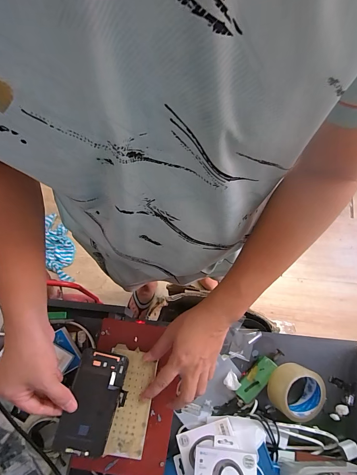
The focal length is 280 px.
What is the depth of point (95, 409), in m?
0.404
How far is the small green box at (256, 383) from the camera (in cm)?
56.4
